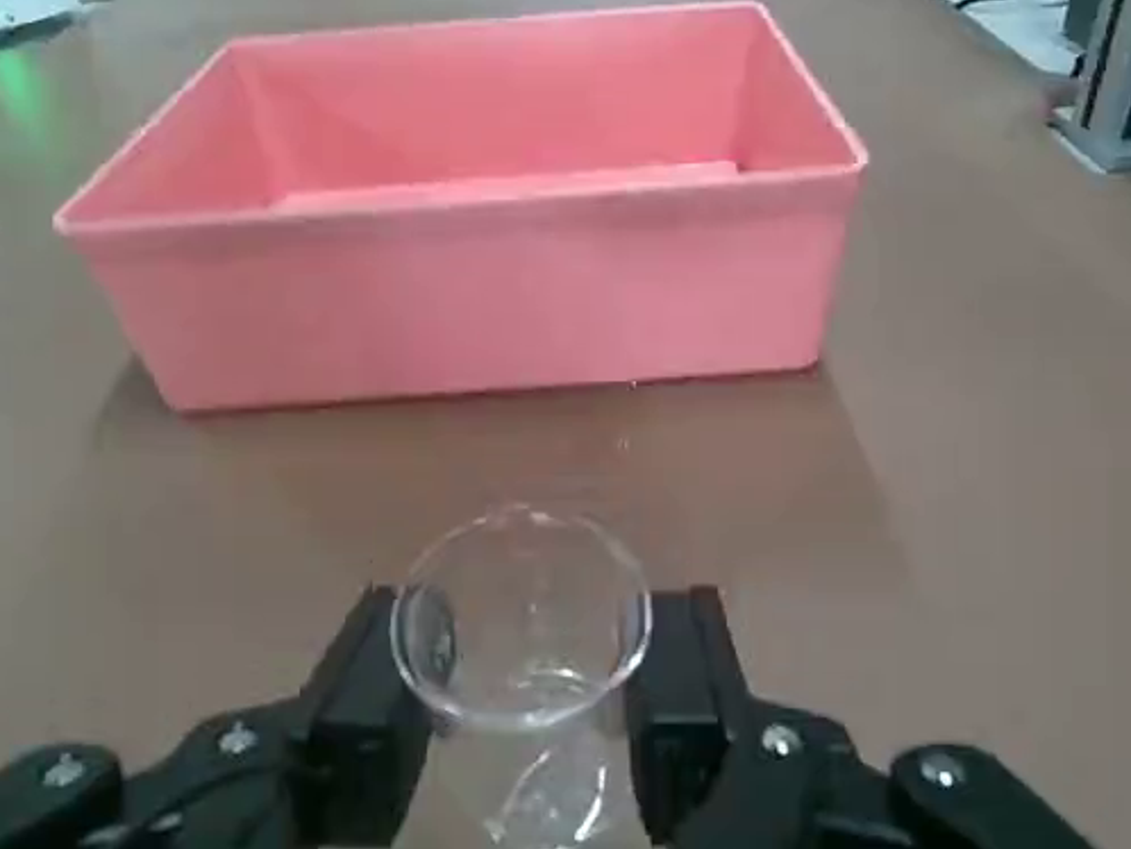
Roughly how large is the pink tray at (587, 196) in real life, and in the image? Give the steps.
Real size ≈ 30.3 cm
Edges: (65, 235), (858, 178)
Size in pixels = sqrt((858 - 65)^2 + (235 - 178)^2) = 795 px
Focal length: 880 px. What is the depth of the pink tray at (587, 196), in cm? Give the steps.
Depth = focal length * real size / size in pixels = 880 * 30.3 / 795 = 33.5 cm
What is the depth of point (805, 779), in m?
0.097
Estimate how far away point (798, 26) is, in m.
0.814
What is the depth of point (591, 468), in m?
0.358
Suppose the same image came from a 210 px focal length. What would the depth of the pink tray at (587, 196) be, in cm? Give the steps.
Depth = focal length * real size / size in pixels = 210 * 30.3 / 795 = 8.0 cm
